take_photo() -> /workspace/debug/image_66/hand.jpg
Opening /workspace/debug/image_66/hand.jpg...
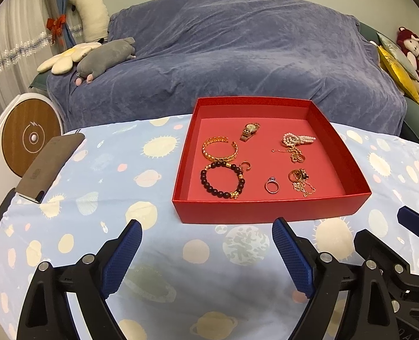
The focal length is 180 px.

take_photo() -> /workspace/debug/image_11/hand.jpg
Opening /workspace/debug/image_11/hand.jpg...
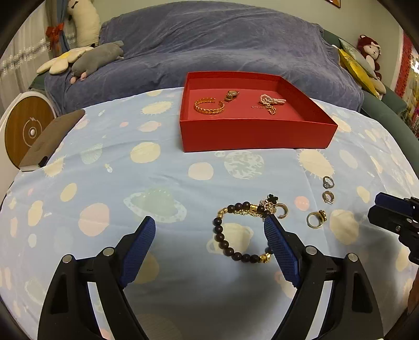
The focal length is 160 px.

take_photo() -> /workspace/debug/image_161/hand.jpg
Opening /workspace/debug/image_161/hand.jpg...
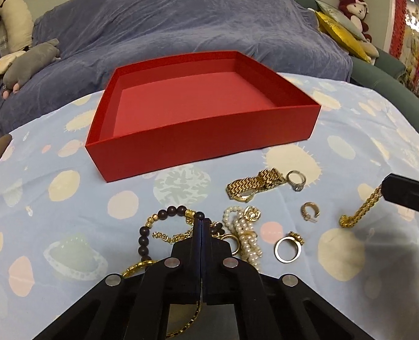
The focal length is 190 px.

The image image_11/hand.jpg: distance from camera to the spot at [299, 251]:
3 inches
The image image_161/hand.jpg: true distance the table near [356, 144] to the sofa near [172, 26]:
42 inches
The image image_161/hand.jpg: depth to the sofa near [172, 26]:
32 inches
